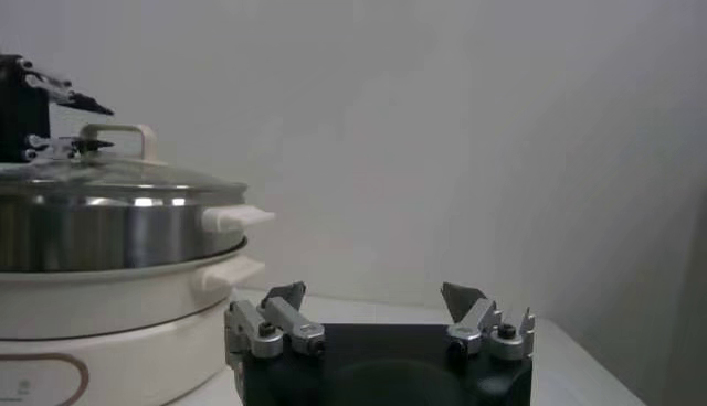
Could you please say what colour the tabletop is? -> The tabletop is white.
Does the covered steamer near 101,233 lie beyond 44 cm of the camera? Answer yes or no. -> No
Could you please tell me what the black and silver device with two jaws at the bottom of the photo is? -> It is a robotic gripper.
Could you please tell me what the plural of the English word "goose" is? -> The plural of "goose" is "geese".
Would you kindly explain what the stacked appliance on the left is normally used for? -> It is normally used for cooking or steaming food.
